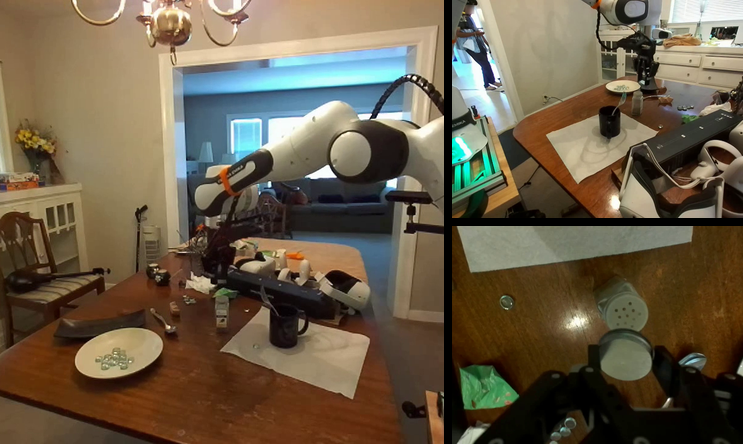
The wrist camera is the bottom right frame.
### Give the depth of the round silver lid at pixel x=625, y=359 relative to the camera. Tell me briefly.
164mm from the camera.

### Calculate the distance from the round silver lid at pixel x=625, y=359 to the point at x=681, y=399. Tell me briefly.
Approximately 60mm.

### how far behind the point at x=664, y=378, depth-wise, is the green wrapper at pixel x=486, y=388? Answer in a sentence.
That's about 162mm.

